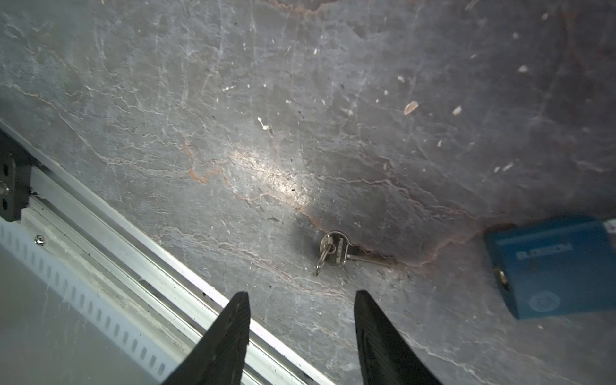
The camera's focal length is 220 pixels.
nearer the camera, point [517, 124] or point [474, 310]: point [517, 124]
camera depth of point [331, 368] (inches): 5.6
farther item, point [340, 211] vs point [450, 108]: point [340, 211]
